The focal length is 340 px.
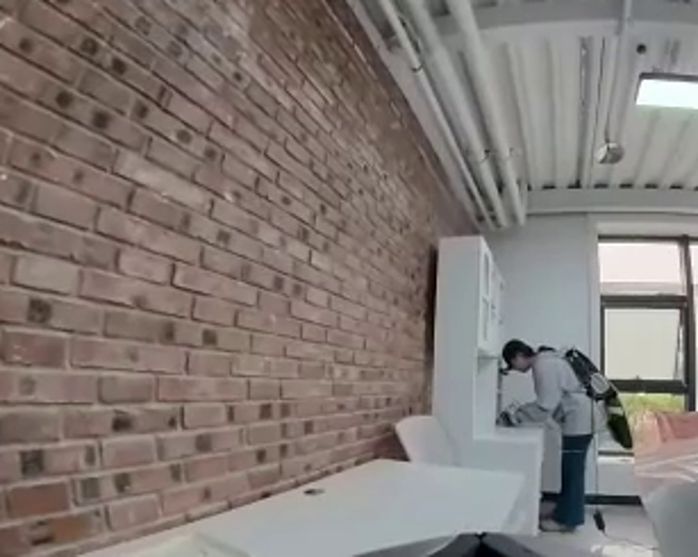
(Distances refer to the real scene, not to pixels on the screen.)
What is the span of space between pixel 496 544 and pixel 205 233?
88.5cm

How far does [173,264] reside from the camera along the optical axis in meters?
0.777

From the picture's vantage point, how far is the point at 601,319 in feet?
8.564

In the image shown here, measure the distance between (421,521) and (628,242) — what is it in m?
3.469

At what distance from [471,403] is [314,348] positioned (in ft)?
3.292

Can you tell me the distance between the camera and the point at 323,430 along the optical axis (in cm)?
111.0

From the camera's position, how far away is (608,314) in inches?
104.28

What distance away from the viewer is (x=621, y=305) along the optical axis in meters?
2.585

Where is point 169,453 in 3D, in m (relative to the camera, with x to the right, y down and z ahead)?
(-0.400, 0.334, 0.683)

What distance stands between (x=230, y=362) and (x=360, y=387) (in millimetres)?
603

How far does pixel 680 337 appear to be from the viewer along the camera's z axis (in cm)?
219.0

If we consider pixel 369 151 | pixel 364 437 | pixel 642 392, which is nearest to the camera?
pixel 364 437

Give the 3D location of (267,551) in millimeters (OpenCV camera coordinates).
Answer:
(-194, 484, 545)

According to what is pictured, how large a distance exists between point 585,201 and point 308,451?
3.148 metres

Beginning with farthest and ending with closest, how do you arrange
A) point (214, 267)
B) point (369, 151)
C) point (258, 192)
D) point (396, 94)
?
point (396, 94)
point (369, 151)
point (258, 192)
point (214, 267)

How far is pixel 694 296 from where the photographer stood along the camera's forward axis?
2.218 meters

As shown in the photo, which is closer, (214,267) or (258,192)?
(214,267)

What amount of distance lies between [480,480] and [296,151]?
3.955 ft

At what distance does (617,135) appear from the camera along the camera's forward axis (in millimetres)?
2023

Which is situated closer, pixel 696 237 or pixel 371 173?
pixel 371 173

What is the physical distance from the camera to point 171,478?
0.668 metres

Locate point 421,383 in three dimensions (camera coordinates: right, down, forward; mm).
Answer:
(386, 578, 1848)

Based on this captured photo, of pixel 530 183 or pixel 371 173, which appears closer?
pixel 371 173
